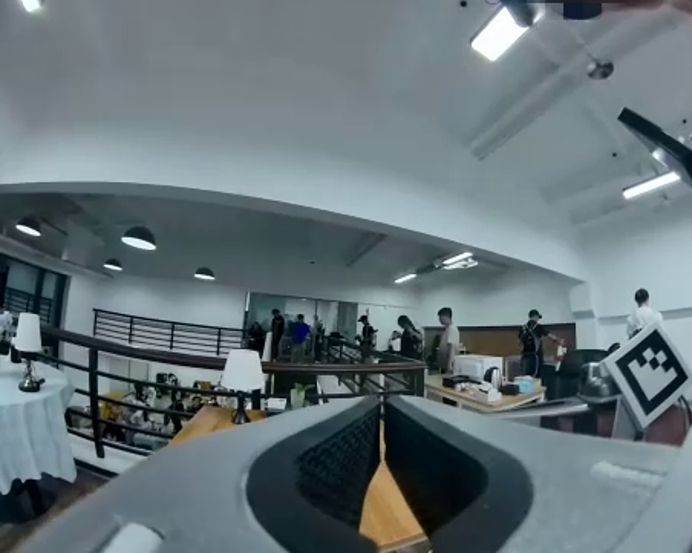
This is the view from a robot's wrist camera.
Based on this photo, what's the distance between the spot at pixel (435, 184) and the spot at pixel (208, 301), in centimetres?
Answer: Approximately 602.6 cm.
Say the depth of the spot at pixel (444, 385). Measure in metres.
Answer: Roughly 1.956 m from the viewpoint.
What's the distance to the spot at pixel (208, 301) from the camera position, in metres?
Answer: Depth: 5.839 m.
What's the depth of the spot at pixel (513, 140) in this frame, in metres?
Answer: Estimated at 2.185 m.
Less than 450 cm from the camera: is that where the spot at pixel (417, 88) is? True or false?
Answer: True.
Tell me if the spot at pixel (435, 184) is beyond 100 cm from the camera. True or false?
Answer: True.
